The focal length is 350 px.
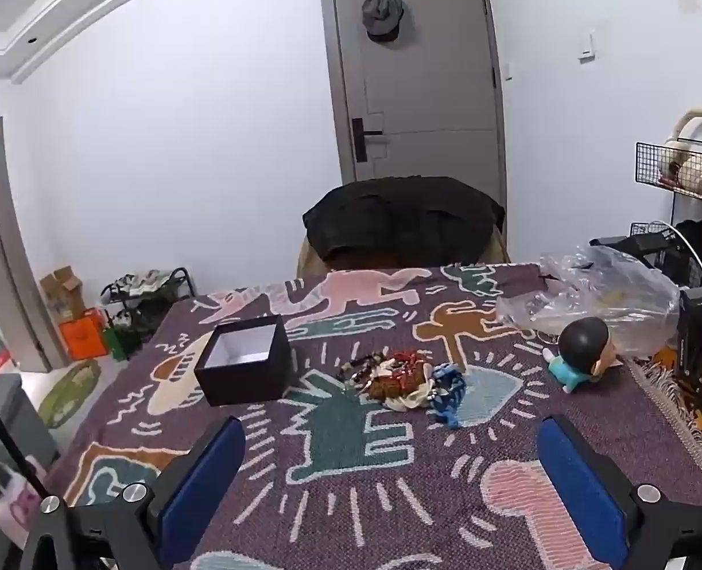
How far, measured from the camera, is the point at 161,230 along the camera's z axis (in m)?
1.93

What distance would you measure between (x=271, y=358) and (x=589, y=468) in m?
0.38

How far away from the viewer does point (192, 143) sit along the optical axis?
1.73 metres

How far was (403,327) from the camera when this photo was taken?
20.84 inches

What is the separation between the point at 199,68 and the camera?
5.100 ft

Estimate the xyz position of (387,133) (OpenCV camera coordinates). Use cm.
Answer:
(16.9, -78.6, 170.5)

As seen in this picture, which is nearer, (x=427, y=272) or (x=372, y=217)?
(x=427, y=272)

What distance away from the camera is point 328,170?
180.4 cm

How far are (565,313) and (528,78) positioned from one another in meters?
1.40

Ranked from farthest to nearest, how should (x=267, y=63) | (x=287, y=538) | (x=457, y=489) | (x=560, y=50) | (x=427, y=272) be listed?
(x=267, y=63)
(x=560, y=50)
(x=427, y=272)
(x=457, y=489)
(x=287, y=538)

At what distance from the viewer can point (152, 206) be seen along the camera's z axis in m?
1.87

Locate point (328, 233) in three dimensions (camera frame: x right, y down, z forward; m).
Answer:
(-0.054, -0.122, 0.839)

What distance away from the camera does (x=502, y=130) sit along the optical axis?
5.457 feet

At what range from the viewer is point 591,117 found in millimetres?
868

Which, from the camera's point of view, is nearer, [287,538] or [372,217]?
[287,538]

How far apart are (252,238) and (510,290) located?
163.5 centimetres

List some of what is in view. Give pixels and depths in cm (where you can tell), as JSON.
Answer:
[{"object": "black jacket", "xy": [402, 221], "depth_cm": 85.3}, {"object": "clear plastic bag", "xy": [597, 290]}]

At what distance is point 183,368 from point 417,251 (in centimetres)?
57.1
